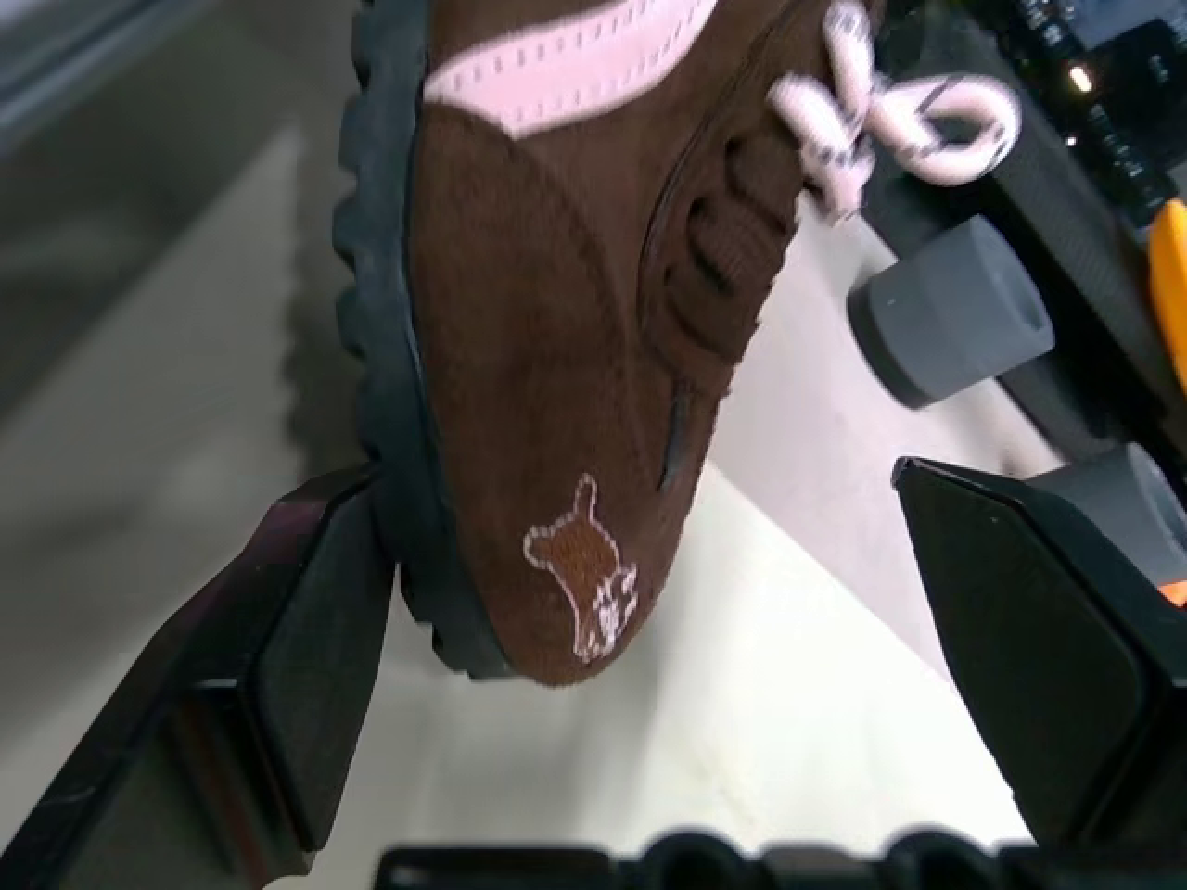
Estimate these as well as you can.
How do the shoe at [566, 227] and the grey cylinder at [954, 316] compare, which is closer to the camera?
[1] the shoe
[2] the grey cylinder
[1] the shoe
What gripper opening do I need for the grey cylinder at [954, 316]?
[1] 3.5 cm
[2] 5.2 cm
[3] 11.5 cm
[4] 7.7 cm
[4] 7.7 cm
